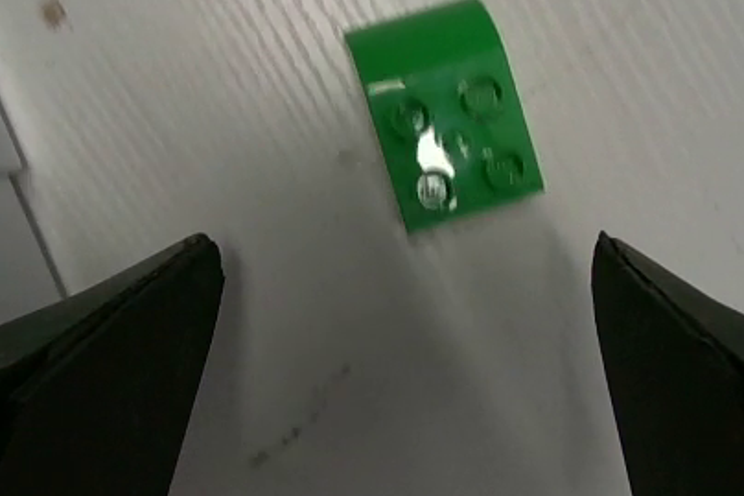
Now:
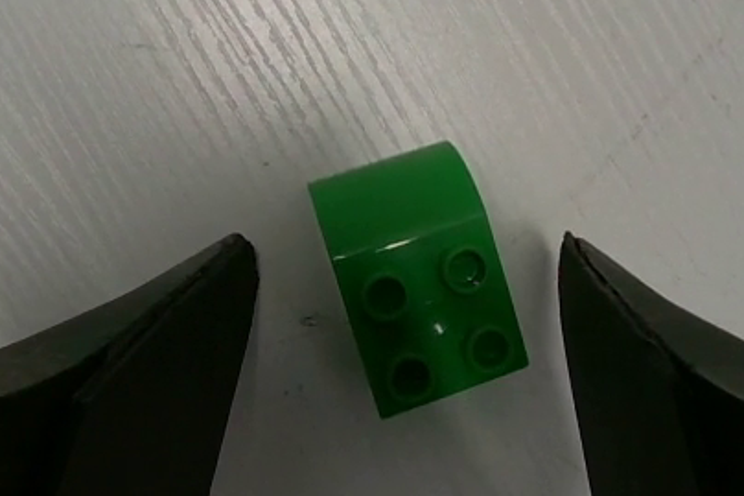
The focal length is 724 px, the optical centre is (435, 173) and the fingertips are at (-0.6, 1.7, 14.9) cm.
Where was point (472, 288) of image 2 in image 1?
[491, 111]
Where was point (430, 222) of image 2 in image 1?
[454, 60]
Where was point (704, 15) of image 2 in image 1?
out of view
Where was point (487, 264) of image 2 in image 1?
[505, 94]
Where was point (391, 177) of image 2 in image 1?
[419, 25]
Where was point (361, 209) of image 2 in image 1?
[392, 49]
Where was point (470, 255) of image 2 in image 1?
[490, 82]
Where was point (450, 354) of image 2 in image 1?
[470, 171]
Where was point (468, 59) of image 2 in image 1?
out of view
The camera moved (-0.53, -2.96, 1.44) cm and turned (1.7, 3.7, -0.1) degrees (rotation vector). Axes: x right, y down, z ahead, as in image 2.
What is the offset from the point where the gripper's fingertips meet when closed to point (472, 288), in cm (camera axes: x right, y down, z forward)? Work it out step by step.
Same point in image 1: (491, 111)
Lens distortion: small
Without the rotation = (491, 111) rotated by (-1.7, -3.7, 0.1) degrees = (444, 133)
Disparity in y = 133 - 288 = -155 px
Pixels from centre = 133 - 173 = -40 px
Depth = (focal length × move down - pixels from centre × move ahead) / disparity = (724 × (-2.96) - (-40) × 1.44) / (-155) = (-2143.04 - (-57.6)) / (-155) = -2085.44 / (-155) = 13.5 cm
Right of the camera = (x - centre x) × depth / focal length = (472 - 435) × 13.5 / 724 = 0.7 cm
Down from the camera = (y - centre y) × depth / focal length = (288 - 173) × 13.5 / 724 = 2.1 cm
Offset = (right, down, depth) - fingertips = (0.7, 2.1, 13.5) - (-0.6, 1.7, 14.9) = (1.3, 0.4, -1.4) cm
Would the fingertips close on that exact spot? yes
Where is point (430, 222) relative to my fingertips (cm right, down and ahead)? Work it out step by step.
Same point in image 1: (454, 60)
Lens distortion: small
Without the rotation = (454, 60) rotated by (-1.7, -3.7, 0.1) degrees = (407, 82)
Disparity in y = 82 - 222 = -140 px
Pixels from centre = 82 - 173 = -91 px
Depth = (focal length × move down - pixels from centre × move ahead) / disparity = (724 × (-2.96) - (-91) × 1.44) / (-140) = (-2143.04 - (-131.04)) / (-140) = -2012 / (-140) = 14.4 cm
Right of the camera = (x - centre x) × depth / focal length = (430 - 435) × 14.4 / 724 = -0.1 cm
Down from the camera = (y - centre y) × depth / focal length = (222 - 173) × 14.4 / 724 = 1.0 cm
Offset = (right, down, depth) - fingertips = (-0.1, 1.0, 14.4) - (-0.6, 1.7, 14.9) = (0.5, -0.7, -0.5) cm
Would the fingertips close on that exact spot? yes
